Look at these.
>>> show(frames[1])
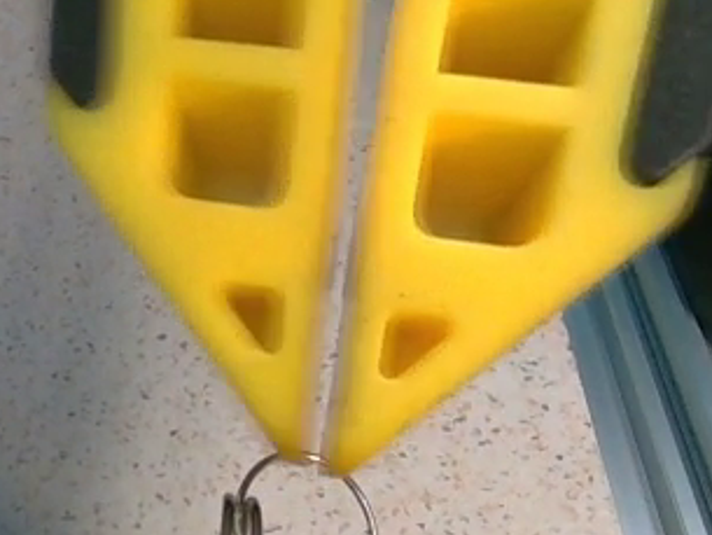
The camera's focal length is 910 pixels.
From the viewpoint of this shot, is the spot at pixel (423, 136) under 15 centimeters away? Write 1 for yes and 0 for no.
1
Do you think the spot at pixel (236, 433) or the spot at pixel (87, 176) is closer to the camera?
spot at pixel (87, 176)
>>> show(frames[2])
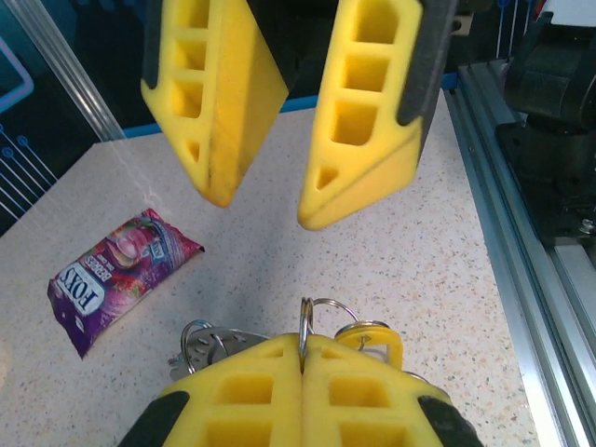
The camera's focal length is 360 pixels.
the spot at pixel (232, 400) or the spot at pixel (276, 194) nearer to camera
spot at pixel (232, 400)
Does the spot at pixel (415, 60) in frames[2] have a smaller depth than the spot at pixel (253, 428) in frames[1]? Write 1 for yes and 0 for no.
1
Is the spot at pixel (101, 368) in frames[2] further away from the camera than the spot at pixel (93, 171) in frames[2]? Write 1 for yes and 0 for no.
0
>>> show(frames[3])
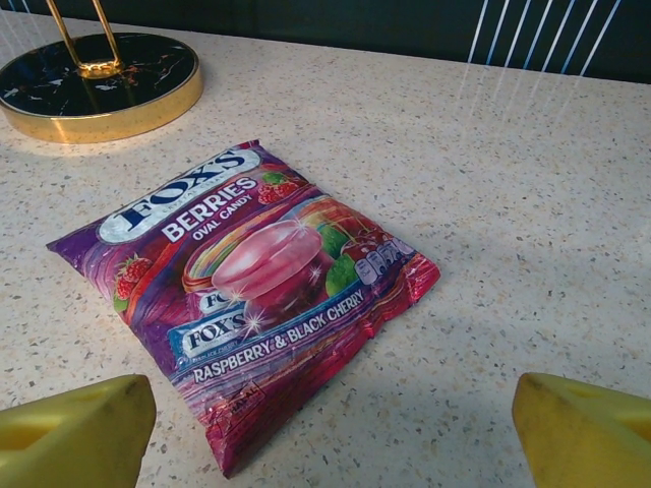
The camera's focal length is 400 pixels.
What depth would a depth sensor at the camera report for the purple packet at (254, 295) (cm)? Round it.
17
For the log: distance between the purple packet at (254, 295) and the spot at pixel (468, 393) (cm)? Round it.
10
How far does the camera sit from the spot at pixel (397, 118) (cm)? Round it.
32
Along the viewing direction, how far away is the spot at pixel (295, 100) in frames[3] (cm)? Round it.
34
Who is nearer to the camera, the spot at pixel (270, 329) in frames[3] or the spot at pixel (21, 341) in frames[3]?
spot at pixel (270, 329) in frames[3]
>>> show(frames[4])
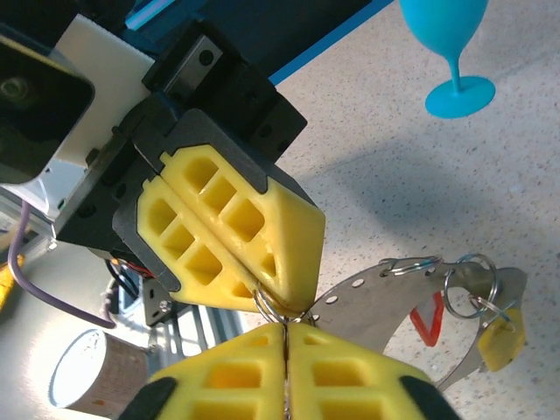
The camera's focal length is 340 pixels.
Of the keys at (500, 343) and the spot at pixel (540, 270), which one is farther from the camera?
spot at pixel (540, 270)
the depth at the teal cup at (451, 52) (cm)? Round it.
35
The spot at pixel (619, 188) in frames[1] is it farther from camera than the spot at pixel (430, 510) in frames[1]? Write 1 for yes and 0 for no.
0
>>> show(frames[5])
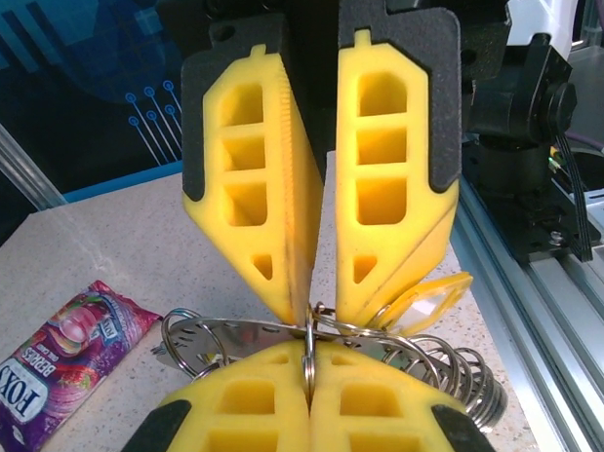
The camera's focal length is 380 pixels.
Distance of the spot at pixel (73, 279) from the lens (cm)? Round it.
52
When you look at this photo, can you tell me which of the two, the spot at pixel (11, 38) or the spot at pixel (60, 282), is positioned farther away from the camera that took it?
spot at pixel (11, 38)
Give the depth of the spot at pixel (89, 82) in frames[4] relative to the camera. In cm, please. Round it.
11
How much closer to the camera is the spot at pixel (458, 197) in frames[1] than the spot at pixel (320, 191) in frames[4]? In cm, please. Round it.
33
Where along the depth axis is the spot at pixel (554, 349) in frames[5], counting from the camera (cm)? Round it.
27
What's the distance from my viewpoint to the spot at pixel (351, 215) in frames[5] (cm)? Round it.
8
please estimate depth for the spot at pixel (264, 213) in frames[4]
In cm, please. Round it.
10
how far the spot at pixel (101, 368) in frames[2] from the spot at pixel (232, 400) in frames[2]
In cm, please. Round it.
34
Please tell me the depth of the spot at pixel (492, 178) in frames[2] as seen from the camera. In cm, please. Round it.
41
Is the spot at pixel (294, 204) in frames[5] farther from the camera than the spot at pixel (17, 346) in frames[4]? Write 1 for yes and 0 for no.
0
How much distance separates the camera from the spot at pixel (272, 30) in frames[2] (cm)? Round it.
12
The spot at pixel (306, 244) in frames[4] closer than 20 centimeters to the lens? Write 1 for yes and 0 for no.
1
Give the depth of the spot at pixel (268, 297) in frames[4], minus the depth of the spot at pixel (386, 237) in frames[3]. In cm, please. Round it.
-10
